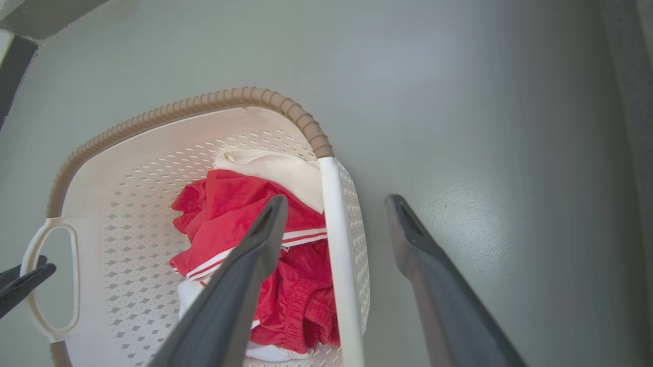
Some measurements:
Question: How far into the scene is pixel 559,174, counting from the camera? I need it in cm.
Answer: 20.4 cm

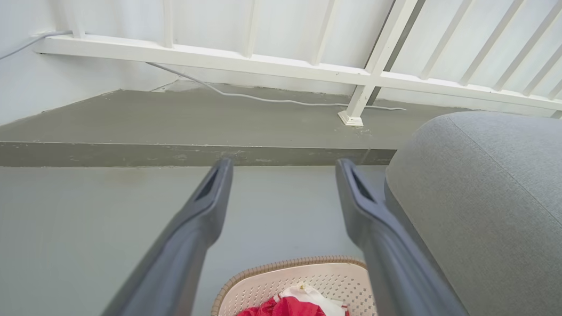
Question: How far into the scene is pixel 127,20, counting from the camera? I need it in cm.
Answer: 65.8 cm

